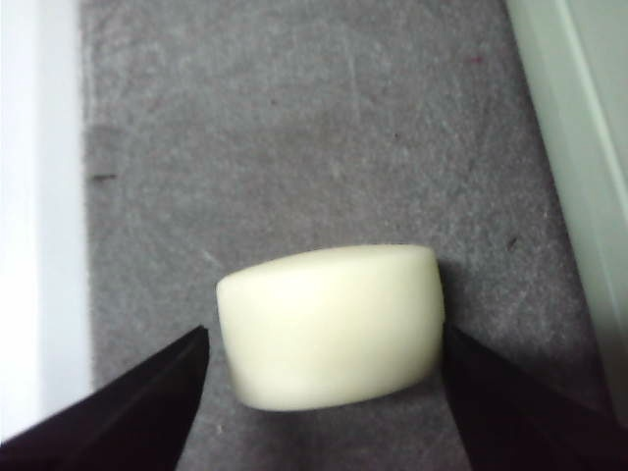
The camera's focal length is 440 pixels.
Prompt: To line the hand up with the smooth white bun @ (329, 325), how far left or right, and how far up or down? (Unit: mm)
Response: right: 1 millimetre, then up: 17 millimetres

